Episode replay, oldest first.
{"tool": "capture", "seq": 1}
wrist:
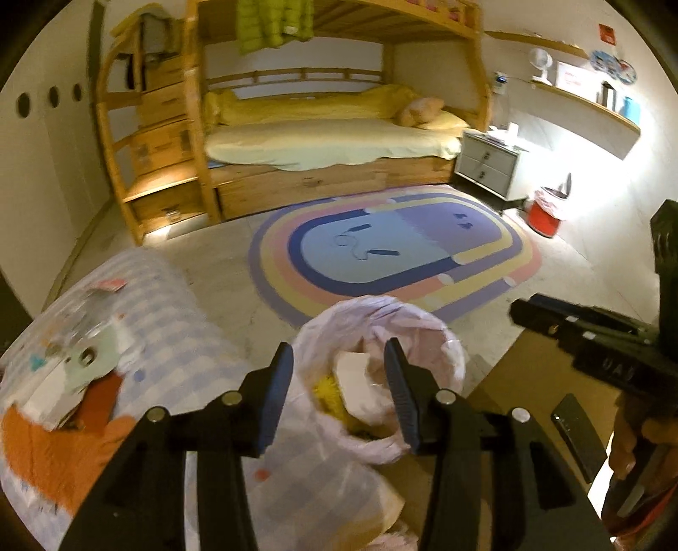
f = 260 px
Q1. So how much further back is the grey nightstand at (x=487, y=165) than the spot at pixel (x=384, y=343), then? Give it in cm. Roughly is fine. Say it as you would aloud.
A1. eighty centimetres

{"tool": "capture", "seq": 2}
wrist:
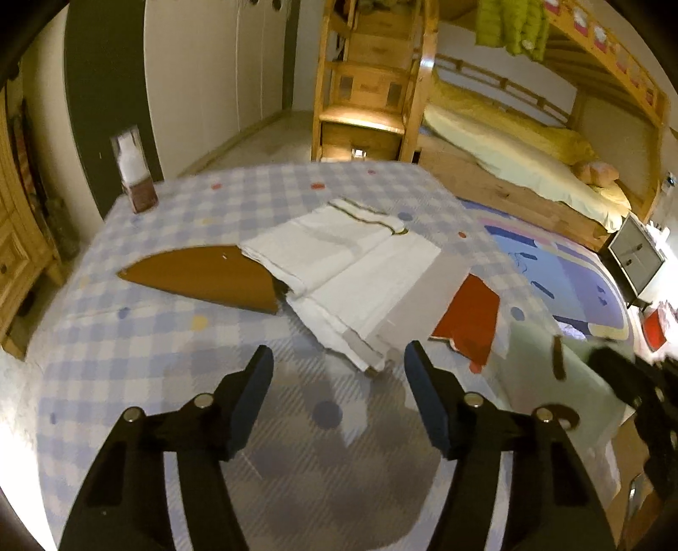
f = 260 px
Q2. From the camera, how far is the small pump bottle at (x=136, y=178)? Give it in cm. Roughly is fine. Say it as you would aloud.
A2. nineteen centimetres

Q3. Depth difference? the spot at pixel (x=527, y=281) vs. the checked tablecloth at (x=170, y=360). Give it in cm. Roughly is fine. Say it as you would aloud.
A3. eight centimetres

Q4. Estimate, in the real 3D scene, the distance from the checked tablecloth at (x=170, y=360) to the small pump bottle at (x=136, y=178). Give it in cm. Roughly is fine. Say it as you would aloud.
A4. nineteen centimetres

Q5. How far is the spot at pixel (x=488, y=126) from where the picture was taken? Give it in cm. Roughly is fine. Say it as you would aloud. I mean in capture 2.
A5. one hundred twenty centimetres

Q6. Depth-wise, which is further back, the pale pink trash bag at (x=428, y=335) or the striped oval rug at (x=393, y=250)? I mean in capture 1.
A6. the striped oval rug

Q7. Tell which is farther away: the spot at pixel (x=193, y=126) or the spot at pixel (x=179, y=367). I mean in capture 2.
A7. the spot at pixel (x=193, y=126)

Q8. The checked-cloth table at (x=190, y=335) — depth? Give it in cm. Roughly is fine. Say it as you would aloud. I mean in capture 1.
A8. twenty-three centimetres

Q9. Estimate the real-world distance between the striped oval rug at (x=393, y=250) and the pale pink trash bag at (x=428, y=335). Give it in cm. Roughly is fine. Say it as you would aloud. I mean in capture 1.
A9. sixty-five centimetres

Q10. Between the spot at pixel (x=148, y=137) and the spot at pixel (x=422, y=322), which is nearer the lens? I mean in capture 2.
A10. the spot at pixel (x=422, y=322)

